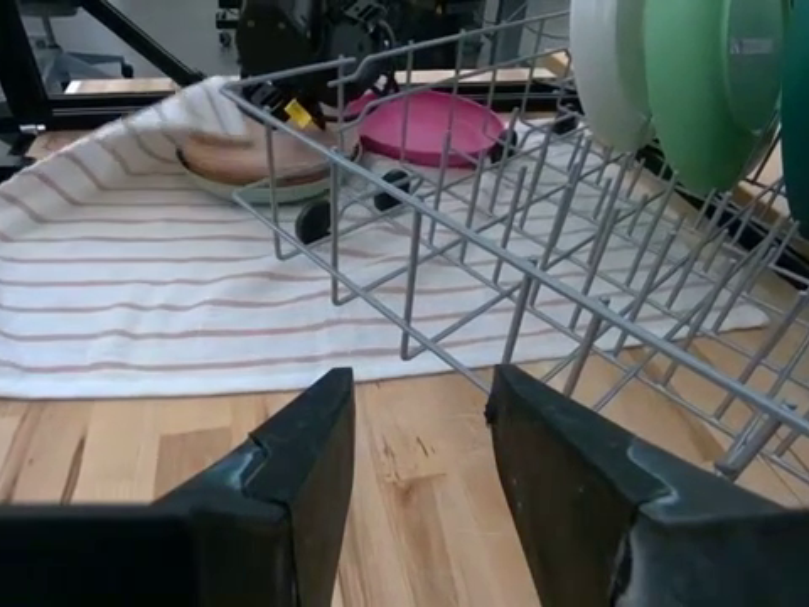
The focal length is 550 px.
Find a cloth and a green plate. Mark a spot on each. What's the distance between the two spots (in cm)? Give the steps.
Cloth: pixel (120, 294), depth ≈ 44.2 cm
Green plate: pixel (708, 144), depth ≈ 45.4 cm
Gap in the image plane ≈ 50.1 cm
Depth gap = 45.4 - 44.2 = 1.2 cm
Distance = sqrt(gap in the image plane^2 + depth gap^2) = sqrt(50.1^2 + 1.2^2) = 50.1 cm
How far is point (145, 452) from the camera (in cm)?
33.3
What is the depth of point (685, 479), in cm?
6.2
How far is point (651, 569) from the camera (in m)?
0.055
